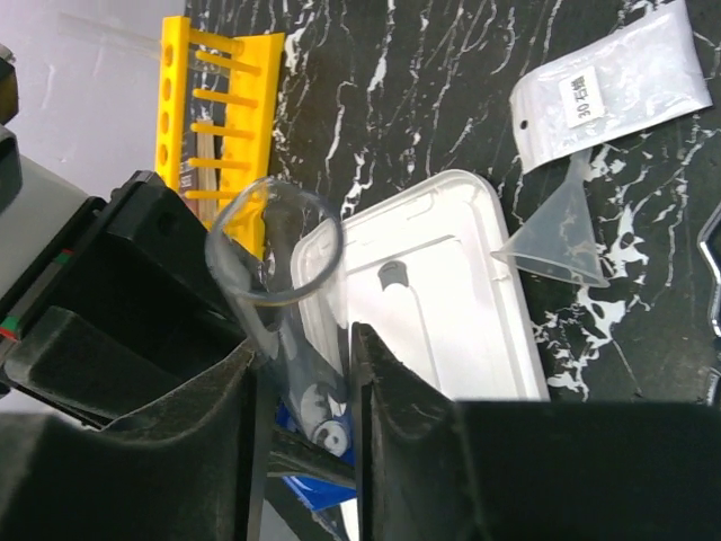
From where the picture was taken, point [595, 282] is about twenty-nine centimetres away.
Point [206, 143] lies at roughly fifty-eight centimetres from the camera.
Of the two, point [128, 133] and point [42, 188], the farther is point [128, 133].
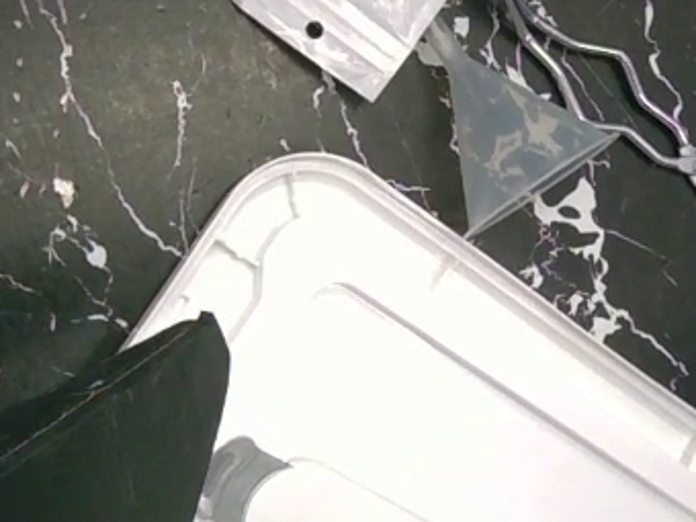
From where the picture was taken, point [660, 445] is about thirty-five centimetres away.
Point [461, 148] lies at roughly thirty-two centimetres from the camera.
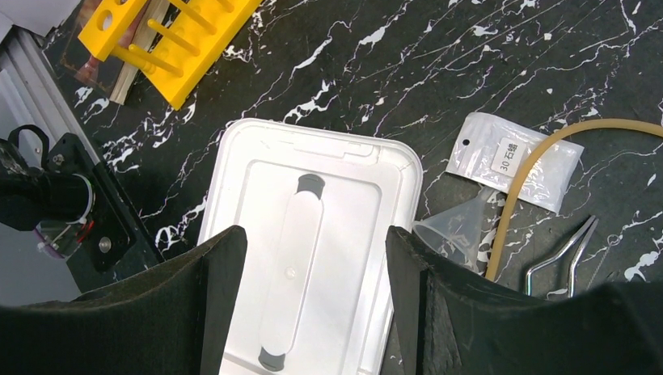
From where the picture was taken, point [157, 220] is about forty-two centimetres away.
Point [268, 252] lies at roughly thirty-six centimetres from the camera.
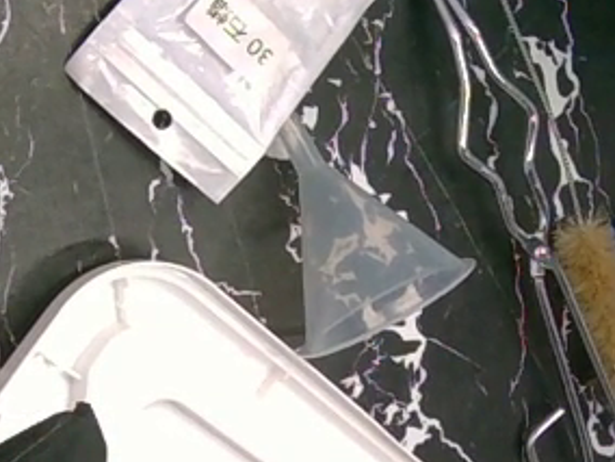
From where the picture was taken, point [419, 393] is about thirty-six centimetres away.
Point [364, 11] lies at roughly thirty-three centimetres from the camera.
